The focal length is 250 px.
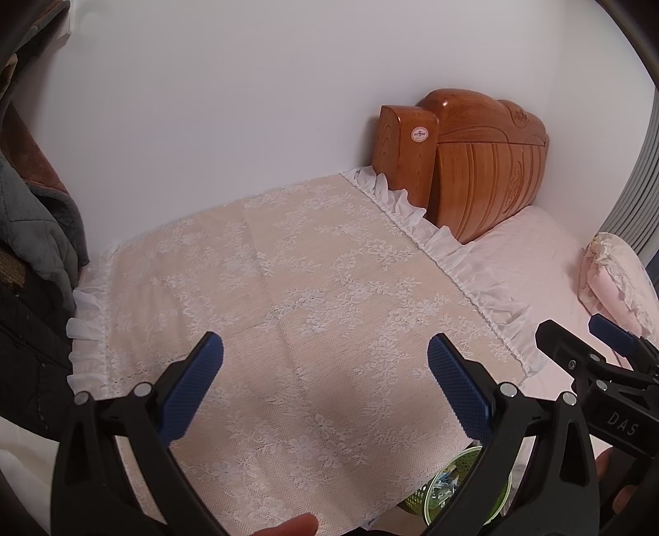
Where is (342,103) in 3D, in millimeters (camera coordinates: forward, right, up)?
(470, 37, 361)

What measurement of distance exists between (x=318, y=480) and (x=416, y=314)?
26.2 cm

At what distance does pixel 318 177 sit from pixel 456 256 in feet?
1.184

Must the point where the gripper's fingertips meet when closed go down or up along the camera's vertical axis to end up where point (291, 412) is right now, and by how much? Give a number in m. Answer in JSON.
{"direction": "down", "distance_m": 0.132}

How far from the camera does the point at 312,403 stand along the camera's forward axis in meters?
0.268

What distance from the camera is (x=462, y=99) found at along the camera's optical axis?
0.494 metres

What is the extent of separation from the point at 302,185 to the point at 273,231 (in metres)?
0.164

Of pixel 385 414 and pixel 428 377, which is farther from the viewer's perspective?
pixel 428 377

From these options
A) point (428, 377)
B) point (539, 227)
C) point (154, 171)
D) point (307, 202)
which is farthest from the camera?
point (539, 227)

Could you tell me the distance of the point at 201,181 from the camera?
1.452 ft

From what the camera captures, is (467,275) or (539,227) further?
(539,227)

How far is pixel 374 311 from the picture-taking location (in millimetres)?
355

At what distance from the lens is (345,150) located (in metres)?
0.561

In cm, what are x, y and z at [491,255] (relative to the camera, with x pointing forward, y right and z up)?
(89.2, 68.9, 5.4)

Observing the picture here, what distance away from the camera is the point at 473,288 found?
38.0 centimetres

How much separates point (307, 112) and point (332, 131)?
0.261 feet

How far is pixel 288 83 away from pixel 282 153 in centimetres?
15.4

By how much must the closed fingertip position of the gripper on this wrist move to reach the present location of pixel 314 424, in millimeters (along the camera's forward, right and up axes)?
(121, -12, -142)

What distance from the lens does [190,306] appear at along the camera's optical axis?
1.122 ft

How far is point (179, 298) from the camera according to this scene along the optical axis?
349 mm

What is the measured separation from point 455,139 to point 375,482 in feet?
2.459

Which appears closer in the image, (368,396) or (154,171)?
(368,396)

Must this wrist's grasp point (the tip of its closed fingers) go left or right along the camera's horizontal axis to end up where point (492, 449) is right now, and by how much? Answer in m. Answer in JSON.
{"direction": "right", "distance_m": 0.042}

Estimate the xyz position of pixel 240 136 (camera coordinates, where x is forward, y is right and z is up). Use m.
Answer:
(0.425, -0.163, 0.256)

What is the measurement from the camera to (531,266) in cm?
87.6

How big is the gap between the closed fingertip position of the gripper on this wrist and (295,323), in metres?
0.216

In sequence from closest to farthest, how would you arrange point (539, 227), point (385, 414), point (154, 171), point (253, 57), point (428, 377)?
point (385, 414) < point (428, 377) < point (253, 57) < point (154, 171) < point (539, 227)
